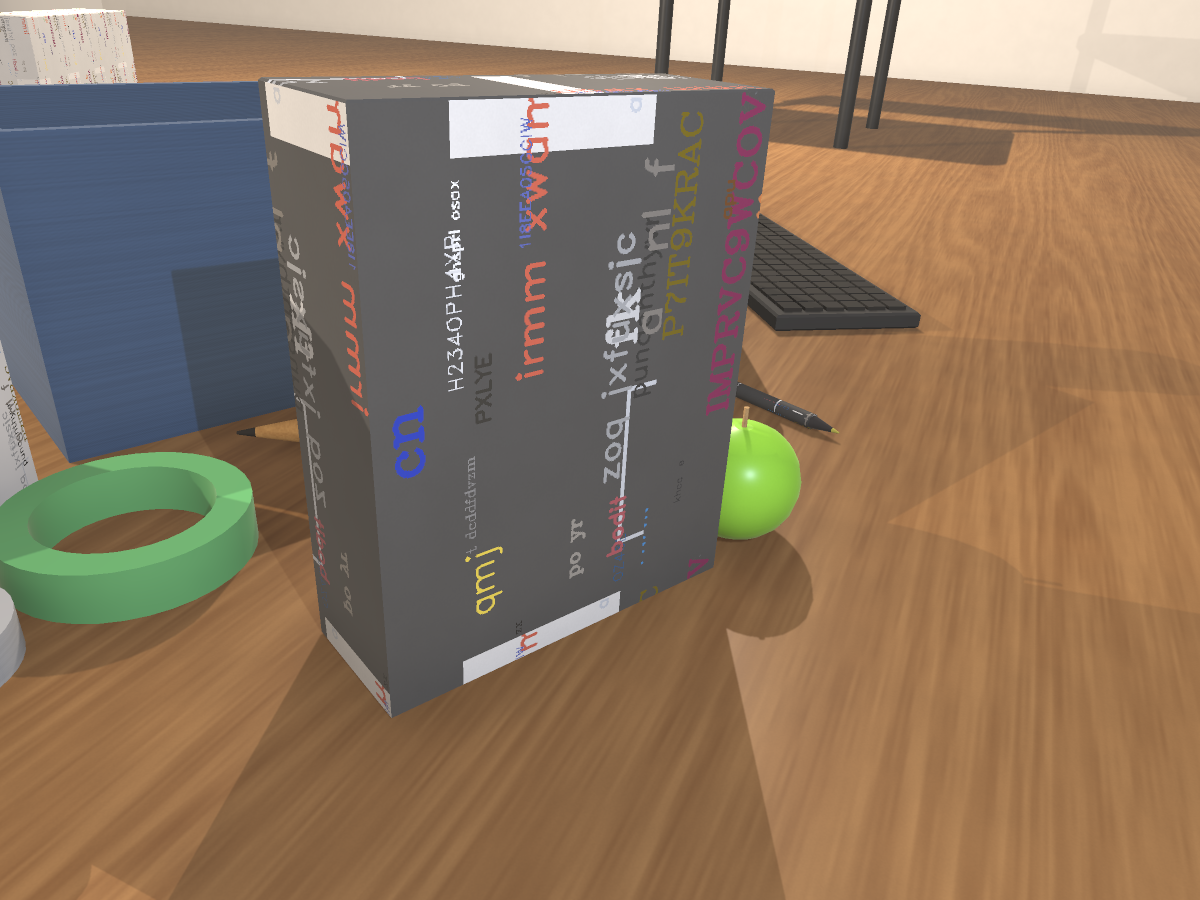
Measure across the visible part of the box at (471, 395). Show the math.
Actual size ≈ 17.7 cm
Endpoints: (295, 397), (735, 393)
Apparent size = sqrt((735 - 295)^2 + (397 - 393)^2) = 440 px
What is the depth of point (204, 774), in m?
0.299
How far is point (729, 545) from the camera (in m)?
0.441
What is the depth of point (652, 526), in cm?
38.0
